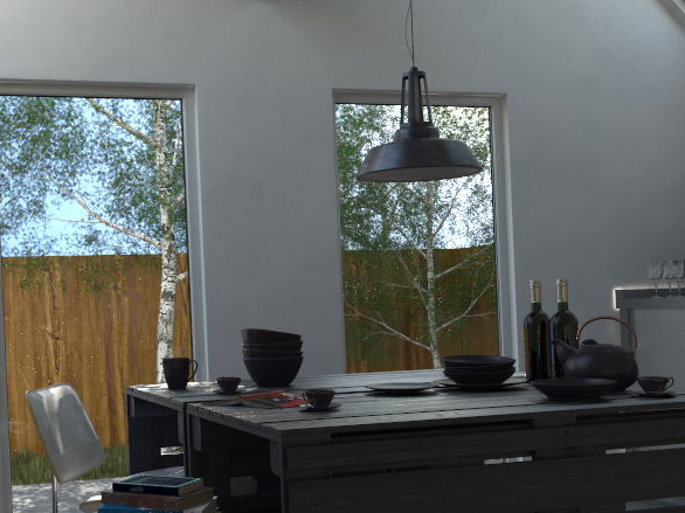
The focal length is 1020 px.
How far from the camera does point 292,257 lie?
495cm

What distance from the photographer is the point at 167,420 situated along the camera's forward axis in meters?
3.87

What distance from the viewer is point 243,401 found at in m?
2.97

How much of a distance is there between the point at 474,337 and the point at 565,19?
1.74m

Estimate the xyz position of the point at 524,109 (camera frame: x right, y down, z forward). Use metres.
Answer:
(0.92, -0.75, 5.55)

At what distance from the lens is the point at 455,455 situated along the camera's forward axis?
101 inches

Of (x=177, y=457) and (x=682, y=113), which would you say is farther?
(x=682, y=113)

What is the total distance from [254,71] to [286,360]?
1805 mm

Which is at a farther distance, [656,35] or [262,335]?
[656,35]

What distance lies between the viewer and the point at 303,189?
4.99 meters

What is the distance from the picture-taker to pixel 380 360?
5205 millimetres

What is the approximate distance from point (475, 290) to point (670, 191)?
128 centimetres

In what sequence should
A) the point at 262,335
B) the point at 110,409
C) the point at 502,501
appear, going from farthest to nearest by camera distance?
the point at 110,409 > the point at 262,335 > the point at 502,501

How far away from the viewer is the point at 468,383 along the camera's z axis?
3.37 m

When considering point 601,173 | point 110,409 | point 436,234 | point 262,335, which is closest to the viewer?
point 262,335

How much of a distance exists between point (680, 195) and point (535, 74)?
1084 mm

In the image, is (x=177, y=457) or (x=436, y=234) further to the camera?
(x=436, y=234)

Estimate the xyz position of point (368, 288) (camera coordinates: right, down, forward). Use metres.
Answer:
(0.12, 0.16, 5.20)

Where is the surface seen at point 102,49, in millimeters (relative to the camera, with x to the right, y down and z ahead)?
(-1083, -946, 4605)

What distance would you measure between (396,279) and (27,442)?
2.01 m

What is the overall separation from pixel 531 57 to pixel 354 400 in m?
3.03

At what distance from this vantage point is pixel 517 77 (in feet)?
18.2

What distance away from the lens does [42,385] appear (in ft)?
14.7
